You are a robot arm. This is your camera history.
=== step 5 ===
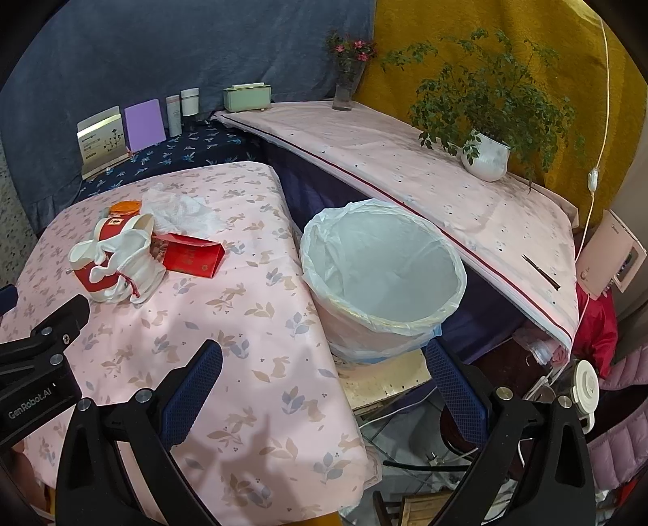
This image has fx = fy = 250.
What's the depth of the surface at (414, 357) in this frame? Looks like 0.515 m.
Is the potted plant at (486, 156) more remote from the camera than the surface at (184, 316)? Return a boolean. True
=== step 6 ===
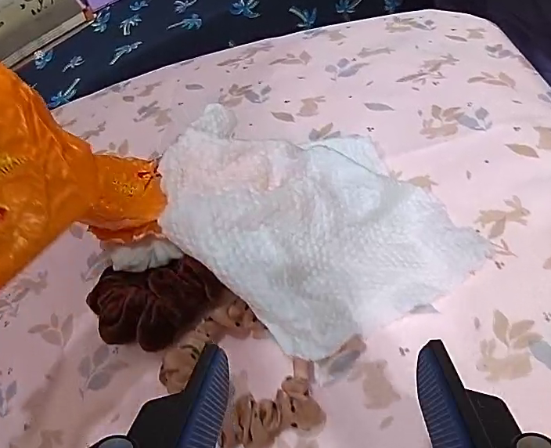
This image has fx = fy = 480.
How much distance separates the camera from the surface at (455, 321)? Approximately 0.203 m.
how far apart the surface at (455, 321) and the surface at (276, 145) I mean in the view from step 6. Looks like 0.119 m.
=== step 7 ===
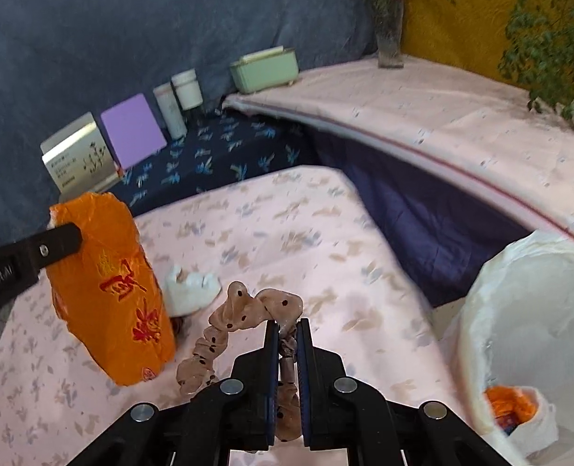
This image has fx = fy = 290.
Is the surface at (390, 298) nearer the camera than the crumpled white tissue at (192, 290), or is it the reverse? Pretty sure it's the surface at (390, 298).
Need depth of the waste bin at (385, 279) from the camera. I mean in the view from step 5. Somewhere near 0.518 m.
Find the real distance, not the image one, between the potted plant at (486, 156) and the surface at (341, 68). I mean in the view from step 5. I'd say 0.816 m.
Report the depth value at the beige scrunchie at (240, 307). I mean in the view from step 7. The beige scrunchie at (240, 307) sits about 0.129 m away.
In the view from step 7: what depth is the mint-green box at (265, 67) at I'd estimate 0.769 m.
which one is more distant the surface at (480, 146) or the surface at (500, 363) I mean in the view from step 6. The surface at (480, 146), I'd say.
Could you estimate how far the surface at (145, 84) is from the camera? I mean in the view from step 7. Estimated at 0.787 m.
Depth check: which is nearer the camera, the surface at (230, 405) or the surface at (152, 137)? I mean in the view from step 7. The closer one is the surface at (230, 405).
